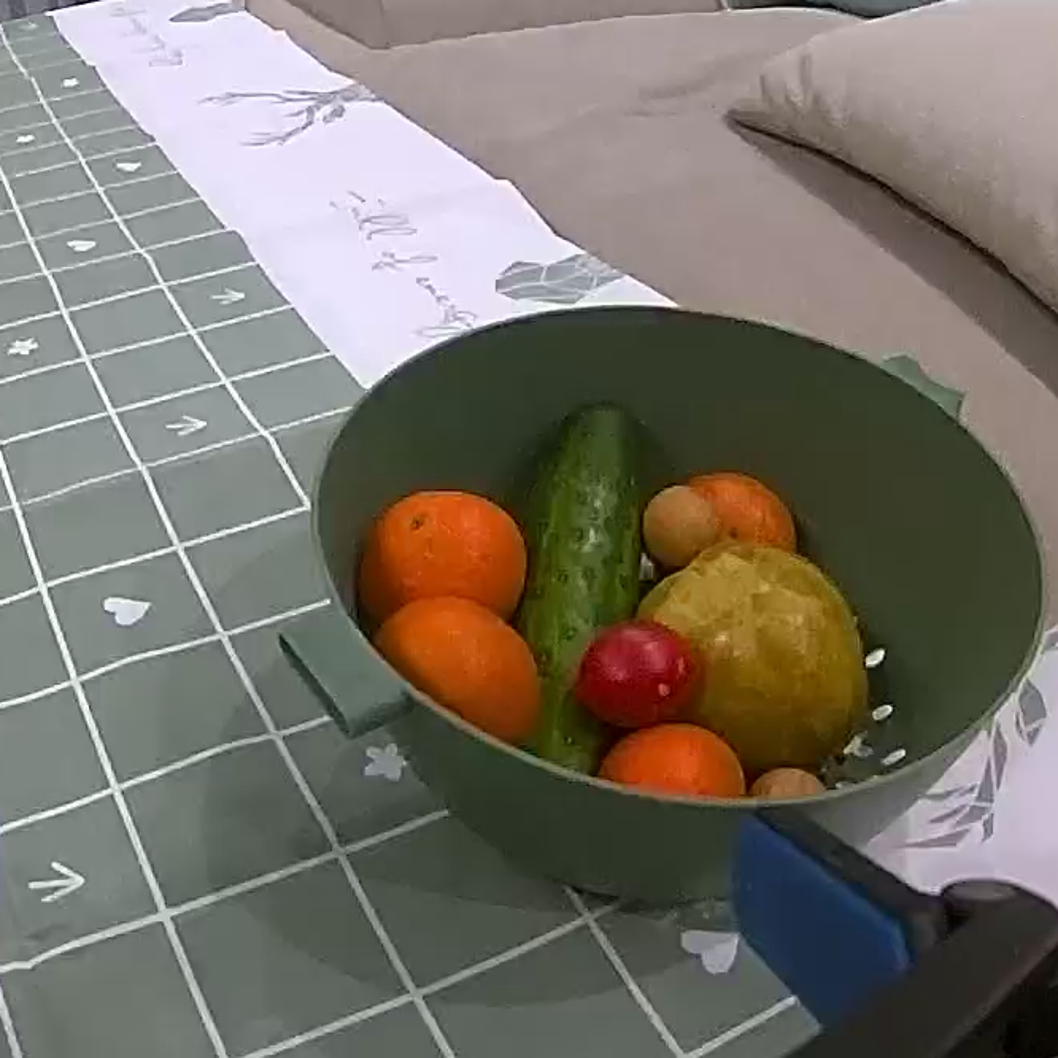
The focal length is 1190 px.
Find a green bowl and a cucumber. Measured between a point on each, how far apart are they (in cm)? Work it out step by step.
Green bowl: pixel (909, 510), depth ≈ 33.8 cm
Cucumber: pixel (583, 502), depth ≈ 33.9 cm
Difference in the image plane ≈ 10.4 cm
Depth difference = 33.9 − 33.8 = 0.1 cm
Total distance = √(difference in the image plane² + depth difference²) = √(10.4² + 0.1²) = 10.4 cm
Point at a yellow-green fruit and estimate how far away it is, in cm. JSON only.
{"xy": [785, 690], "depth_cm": 28.8}
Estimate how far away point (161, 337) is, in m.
0.525
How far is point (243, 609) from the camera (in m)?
0.389
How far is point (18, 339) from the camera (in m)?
0.528
